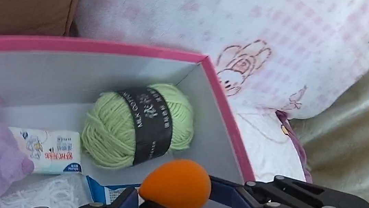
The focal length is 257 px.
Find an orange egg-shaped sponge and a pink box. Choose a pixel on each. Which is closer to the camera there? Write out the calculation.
Orange egg-shaped sponge: pixel (176, 185), depth ≈ 16.4 cm
Pink box: pixel (226, 113), depth ≈ 25.4 cm
Comparison: 16.4 < 25.4
Answer: orange egg-shaped sponge
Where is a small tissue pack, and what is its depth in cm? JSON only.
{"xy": [51, 151], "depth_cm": 21.7}
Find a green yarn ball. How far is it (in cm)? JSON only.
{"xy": [140, 130], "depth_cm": 22.7}
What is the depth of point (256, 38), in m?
0.289
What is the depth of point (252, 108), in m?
0.447
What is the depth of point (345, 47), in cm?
36.6
